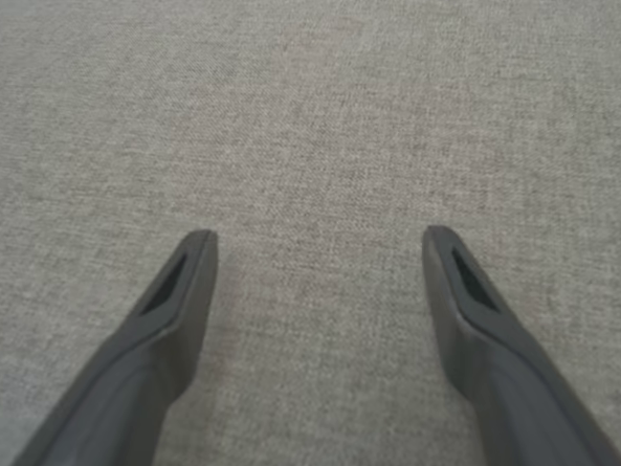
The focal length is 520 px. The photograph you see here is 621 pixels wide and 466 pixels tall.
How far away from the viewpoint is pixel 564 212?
108mm

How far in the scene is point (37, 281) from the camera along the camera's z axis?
121 millimetres

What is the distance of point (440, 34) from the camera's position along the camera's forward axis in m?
0.164

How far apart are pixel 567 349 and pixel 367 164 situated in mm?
63

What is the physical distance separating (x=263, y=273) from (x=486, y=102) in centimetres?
7.7

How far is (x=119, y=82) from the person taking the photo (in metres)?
0.169

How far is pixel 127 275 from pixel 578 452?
0.094m

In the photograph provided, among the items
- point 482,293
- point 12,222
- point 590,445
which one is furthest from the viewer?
point 12,222

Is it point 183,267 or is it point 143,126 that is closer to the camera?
point 183,267

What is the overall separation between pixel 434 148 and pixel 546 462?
0.082 meters

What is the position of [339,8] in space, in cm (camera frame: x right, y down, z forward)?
(1.1, -8.3, 18.9)

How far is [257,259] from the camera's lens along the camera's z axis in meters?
0.114

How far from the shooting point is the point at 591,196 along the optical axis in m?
0.110

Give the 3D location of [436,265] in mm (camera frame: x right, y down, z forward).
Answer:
(24, 6, 95)

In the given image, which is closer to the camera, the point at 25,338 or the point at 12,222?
the point at 25,338

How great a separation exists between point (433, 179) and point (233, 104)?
6.6 centimetres

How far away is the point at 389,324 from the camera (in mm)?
99

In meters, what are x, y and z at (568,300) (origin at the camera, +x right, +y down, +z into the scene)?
(0.049, 0.013, 0.095)

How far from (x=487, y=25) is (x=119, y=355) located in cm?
15.0

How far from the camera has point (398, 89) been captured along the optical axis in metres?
0.146

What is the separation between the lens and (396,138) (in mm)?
132

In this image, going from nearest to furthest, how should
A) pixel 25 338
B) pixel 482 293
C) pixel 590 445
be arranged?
pixel 590 445
pixel 482 293
pixel 25 338
